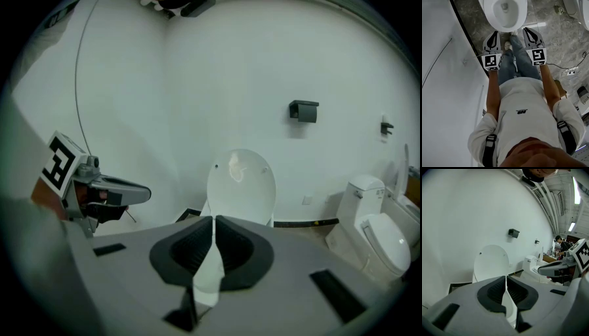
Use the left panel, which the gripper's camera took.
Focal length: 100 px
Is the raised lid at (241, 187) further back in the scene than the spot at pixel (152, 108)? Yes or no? No.
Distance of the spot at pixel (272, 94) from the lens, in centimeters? 52.1cm.
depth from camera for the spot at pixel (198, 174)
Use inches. 36.4in.
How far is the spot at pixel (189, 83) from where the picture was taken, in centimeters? 67.8cm.
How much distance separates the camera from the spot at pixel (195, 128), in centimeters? 79.2cm.
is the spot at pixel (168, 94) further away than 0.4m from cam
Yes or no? Yes.
